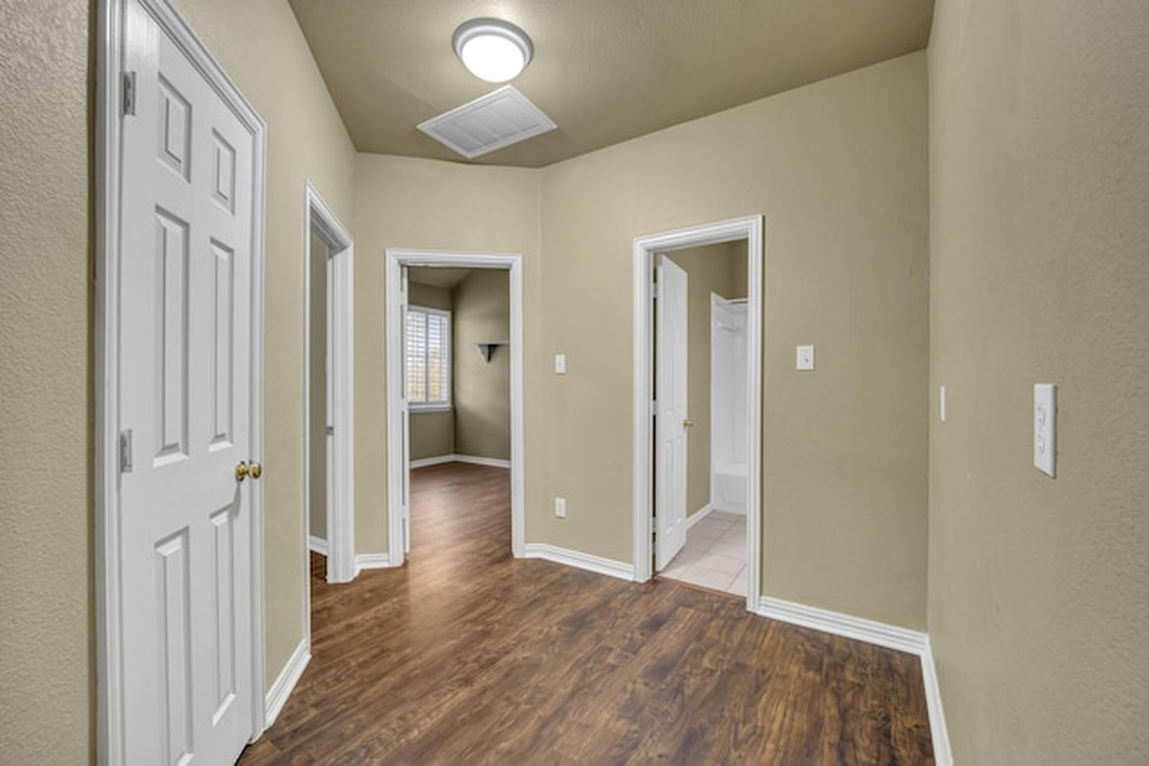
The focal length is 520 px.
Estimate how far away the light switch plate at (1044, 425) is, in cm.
71.8
